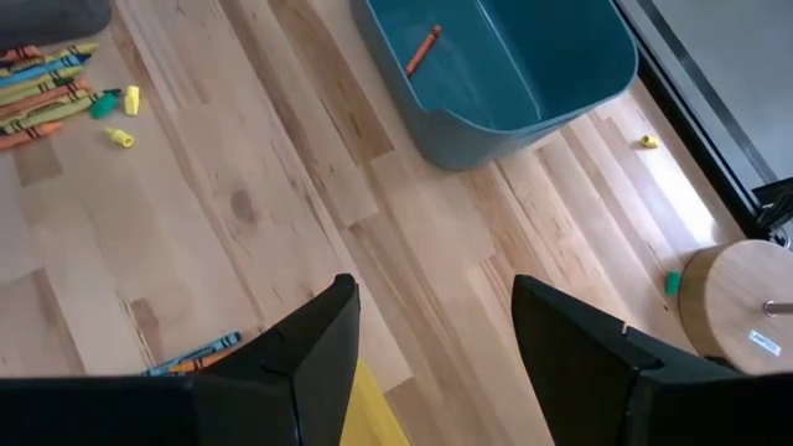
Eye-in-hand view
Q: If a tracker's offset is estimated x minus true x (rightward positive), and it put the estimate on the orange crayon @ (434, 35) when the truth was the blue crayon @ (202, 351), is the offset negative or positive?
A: positive
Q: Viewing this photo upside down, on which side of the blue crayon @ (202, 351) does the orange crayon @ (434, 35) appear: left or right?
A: left
